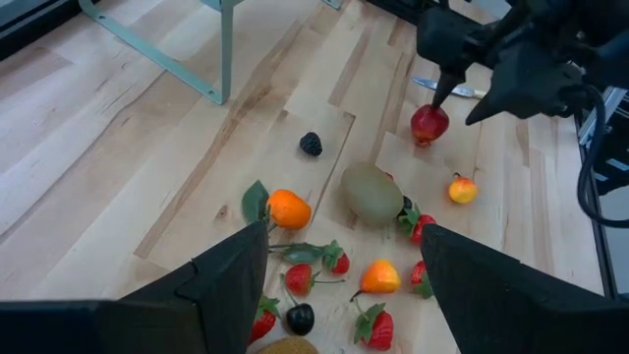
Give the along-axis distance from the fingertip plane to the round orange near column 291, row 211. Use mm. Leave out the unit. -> 162
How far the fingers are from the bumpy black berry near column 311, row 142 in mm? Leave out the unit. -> 255
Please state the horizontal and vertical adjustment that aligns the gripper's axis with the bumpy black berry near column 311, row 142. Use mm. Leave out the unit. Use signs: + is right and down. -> [-18, 26]
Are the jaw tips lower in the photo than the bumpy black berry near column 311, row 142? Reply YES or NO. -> YES
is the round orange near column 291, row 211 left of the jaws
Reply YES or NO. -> YES
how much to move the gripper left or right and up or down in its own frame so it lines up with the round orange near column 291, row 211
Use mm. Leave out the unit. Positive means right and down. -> [-34, 69]
